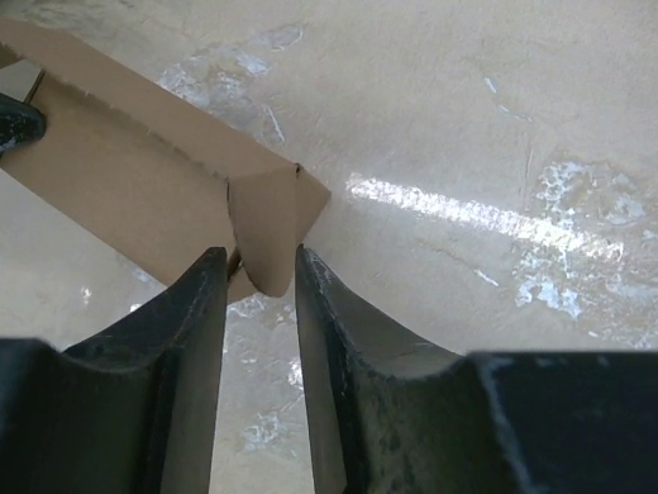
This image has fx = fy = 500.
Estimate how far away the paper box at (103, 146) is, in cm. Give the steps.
Real size ≈ 6.0 cm
Edge pixels: (66, 214), (143, 77)
Size in pixels = sqrt((143 - 66)^2 + (214 - 77)^2) = 157 px
Depth = focal length * real size / size in pixels = 500 * 6.0 / 157 = 19.1 cm
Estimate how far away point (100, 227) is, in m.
0.18
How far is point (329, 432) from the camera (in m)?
0.07
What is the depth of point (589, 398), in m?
0.03
